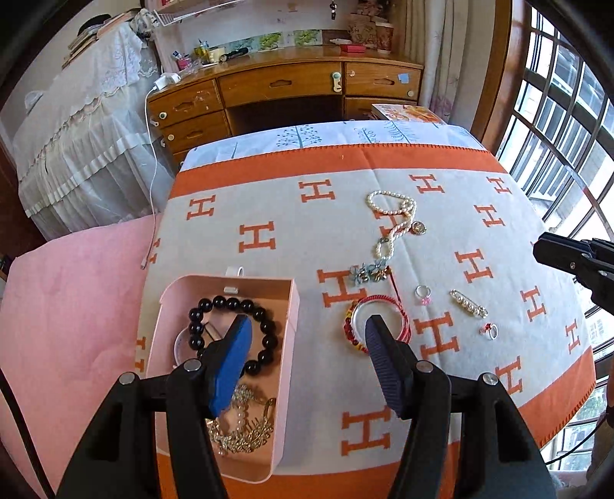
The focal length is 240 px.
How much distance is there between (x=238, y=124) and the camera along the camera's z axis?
3.011ft

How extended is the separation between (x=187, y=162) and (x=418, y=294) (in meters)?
0.46

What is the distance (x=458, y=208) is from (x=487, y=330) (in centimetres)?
18.1

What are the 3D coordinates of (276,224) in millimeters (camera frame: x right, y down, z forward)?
(-38, -46, 296)

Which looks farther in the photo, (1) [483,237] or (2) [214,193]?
(2) [214,193]

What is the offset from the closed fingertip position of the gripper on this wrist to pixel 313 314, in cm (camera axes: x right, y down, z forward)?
(0.8, 1.9, 10.1)

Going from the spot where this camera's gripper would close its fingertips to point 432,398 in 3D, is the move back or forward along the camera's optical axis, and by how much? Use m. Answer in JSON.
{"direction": "back", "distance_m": 0.073}

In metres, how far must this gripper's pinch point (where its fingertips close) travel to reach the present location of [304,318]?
0.10

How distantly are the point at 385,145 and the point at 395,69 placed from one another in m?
0.65

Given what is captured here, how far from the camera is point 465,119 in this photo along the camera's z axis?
26.73 inches

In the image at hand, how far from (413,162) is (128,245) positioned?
2.154ft

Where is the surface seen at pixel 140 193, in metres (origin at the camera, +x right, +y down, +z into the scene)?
(-0.878, -0.357, 0.995)

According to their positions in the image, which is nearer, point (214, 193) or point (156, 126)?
point (214, 193)

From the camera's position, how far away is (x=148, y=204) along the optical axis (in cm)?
106.4

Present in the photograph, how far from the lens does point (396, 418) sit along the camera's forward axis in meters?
0.17

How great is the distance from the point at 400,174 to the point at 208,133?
921 mm

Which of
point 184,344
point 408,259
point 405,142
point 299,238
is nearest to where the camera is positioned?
point 184,344

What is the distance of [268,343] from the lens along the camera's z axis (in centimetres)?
20.6

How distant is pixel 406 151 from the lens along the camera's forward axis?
364 millimetres

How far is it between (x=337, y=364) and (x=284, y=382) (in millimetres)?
56

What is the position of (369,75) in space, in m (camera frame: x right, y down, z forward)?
(0.252, -0.731, 0.695)

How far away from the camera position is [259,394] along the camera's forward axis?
7.53 inches

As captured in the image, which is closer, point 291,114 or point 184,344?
point 184,344

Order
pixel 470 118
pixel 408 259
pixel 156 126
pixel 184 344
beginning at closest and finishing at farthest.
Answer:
1. pixel 184 344
2. pixel 408 259
3. pixel 470 118
4. pixel 156 126

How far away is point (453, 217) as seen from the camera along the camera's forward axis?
282 mm

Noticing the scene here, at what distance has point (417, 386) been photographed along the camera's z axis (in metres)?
0.07

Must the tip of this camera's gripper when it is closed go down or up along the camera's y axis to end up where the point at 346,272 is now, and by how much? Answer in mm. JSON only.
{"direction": "up", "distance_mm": 22}
